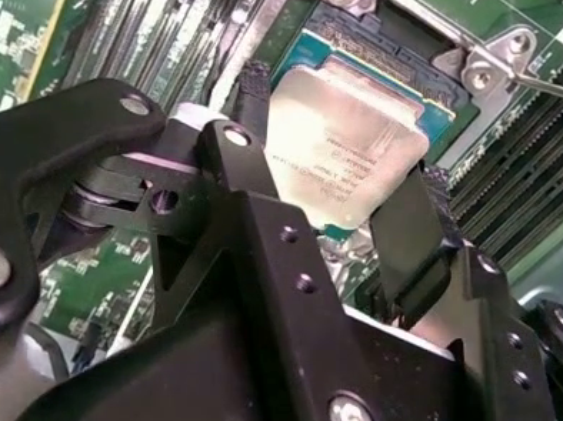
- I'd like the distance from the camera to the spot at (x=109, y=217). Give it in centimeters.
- 10.2 centimeters.
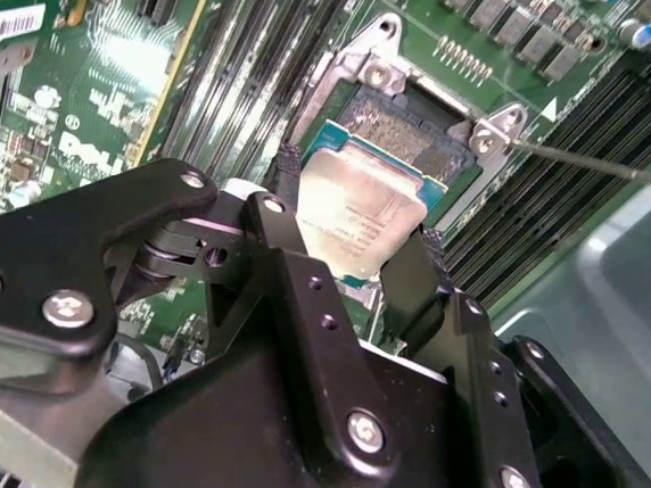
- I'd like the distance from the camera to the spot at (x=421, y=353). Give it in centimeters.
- 11.5 centimeters.
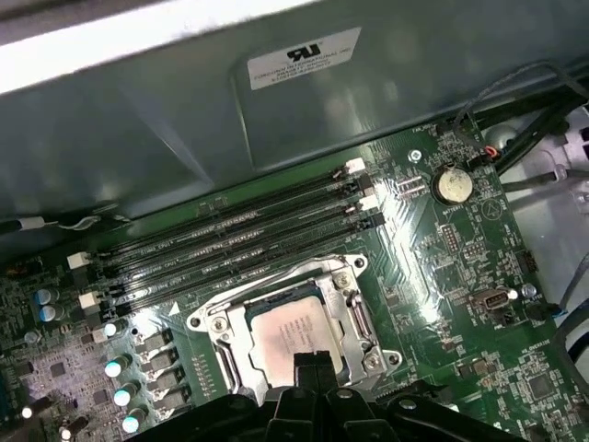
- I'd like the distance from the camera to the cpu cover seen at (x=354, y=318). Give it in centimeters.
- 19.4 centimeters.
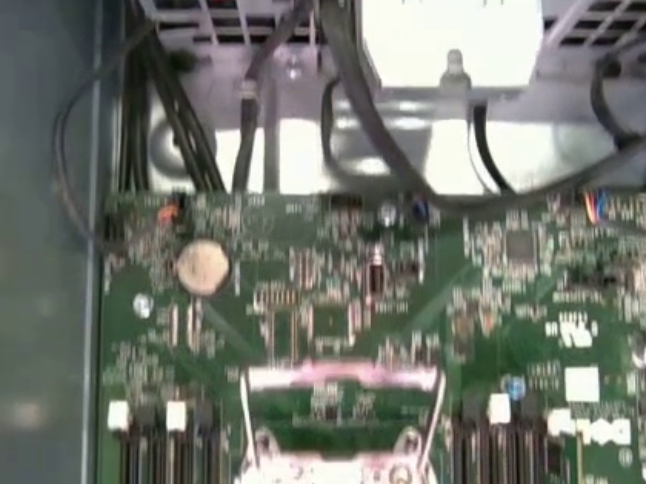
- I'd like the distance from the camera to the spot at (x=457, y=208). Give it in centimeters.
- 22.4 centimeters.
